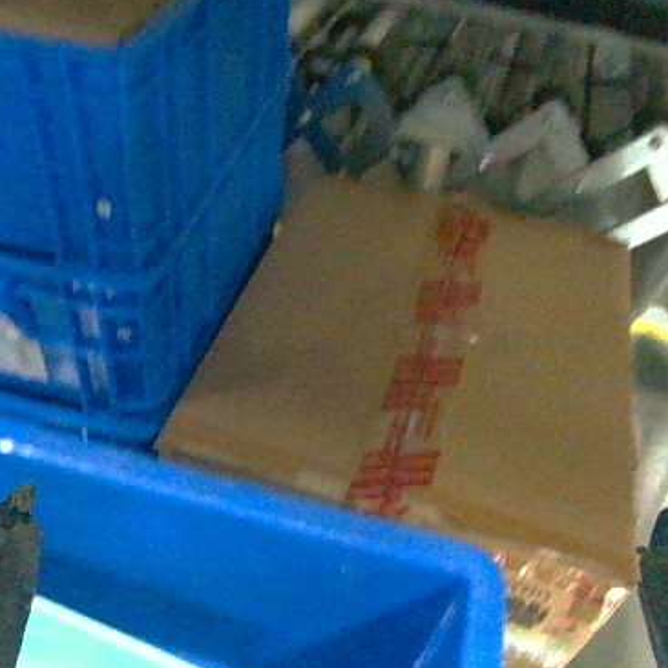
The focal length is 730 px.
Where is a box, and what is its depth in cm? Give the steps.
Position in the image: (418, 365)
Edge pixels: (261, 262), (634, 515)
Apparent size = sqrt((634 - 261)^2 + (515 - 262)^2) = 451 px
Physical size ≈ 41.9 cm
Depth = focal length * physical size / apparent size = 730 * 41.9 / 451 = 67.8 cm
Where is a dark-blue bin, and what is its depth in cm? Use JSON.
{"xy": [402, 623], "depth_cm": 36.7}
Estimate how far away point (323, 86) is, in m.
0.92
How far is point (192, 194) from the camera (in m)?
0.56
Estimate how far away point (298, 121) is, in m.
0.95
